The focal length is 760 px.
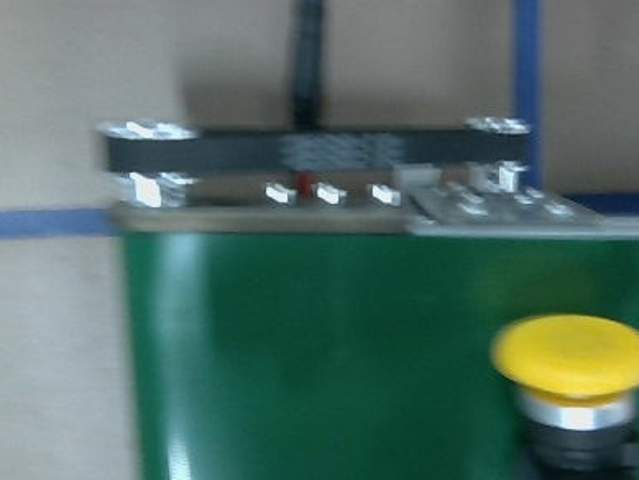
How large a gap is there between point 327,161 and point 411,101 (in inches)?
2.77

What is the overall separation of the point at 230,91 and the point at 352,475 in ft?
0.450

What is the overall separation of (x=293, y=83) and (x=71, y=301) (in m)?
0.115

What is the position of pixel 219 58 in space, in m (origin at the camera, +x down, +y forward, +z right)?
(-0.064, 0.269, -0.035)

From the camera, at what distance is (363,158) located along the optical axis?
0.218 meters

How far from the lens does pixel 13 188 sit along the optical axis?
0.914ft

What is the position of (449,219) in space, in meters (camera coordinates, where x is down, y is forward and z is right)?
(-0.006, 0.213, 0.037)

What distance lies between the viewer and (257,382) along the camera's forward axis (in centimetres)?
22.1

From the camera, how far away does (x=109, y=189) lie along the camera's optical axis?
0.914 ft

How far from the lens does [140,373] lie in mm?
224

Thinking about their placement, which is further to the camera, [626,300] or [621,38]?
[621,38]

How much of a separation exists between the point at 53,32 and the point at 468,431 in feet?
0.626

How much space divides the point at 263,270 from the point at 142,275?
34 mm

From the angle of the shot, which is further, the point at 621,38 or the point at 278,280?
the point at 621,38

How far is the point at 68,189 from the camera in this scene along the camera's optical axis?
0.279 m

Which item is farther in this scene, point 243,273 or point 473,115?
point 473,115

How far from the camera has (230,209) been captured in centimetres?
21.4

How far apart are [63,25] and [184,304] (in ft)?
0.377

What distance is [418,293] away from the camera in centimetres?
21.5

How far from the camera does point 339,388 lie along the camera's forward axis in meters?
0.220

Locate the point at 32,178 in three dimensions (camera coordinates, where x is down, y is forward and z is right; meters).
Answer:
(-0.022, 0.278, -0.102)
